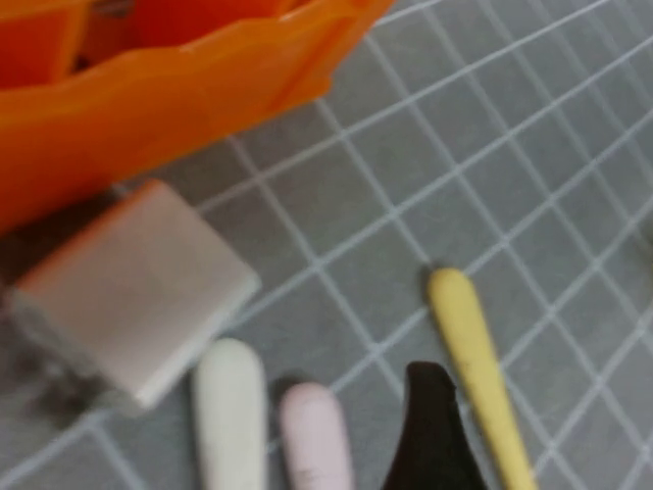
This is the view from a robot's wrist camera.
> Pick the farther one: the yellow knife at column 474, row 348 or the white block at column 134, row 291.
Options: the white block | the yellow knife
the yellow knife
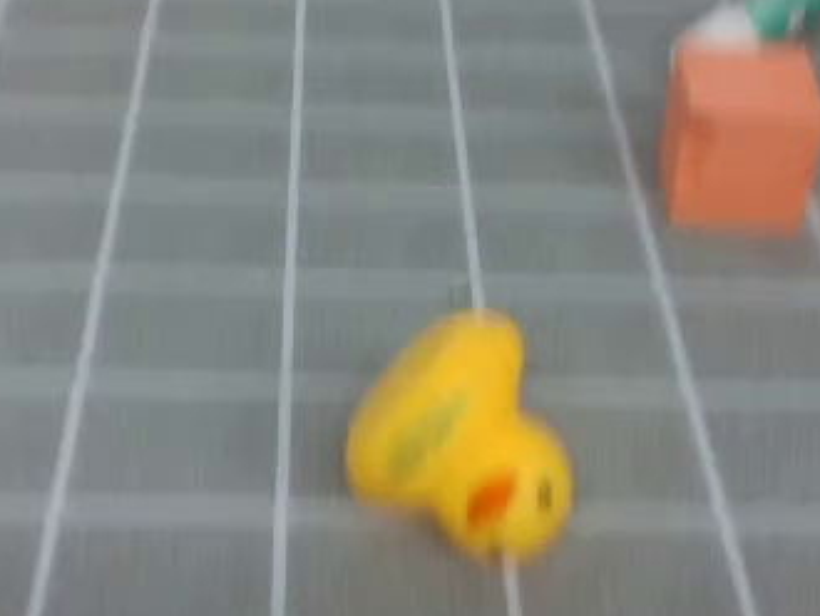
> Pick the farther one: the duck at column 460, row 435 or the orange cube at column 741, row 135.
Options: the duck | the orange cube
the orange cube
